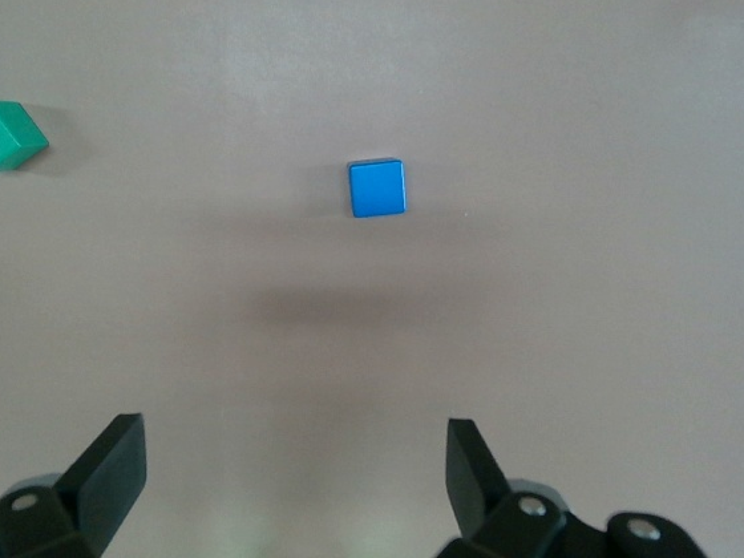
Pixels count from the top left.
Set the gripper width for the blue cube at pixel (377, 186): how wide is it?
around 4.9 cm
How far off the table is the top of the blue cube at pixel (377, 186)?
around 5.1 cm
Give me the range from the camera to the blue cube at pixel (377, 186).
around 47.7 cm
